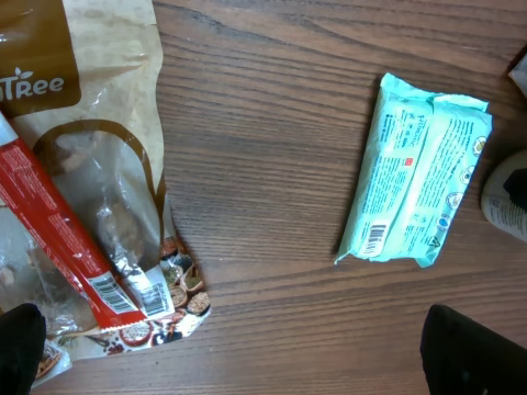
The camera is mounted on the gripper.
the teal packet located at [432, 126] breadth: 3 inches
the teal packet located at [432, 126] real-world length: 5 inches
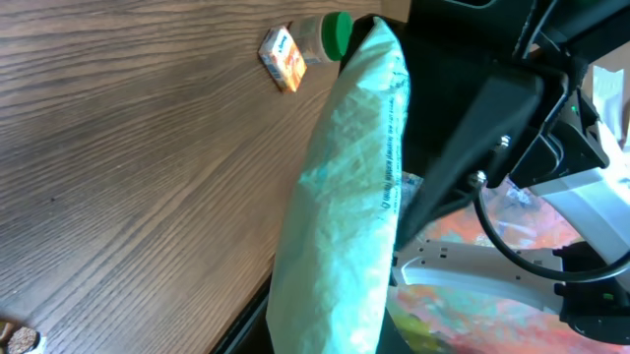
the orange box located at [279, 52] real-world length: 3 inches
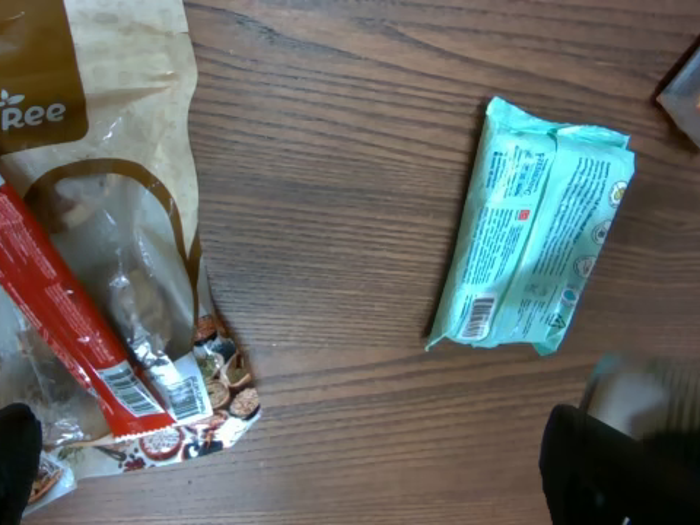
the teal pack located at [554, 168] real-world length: 5 inches
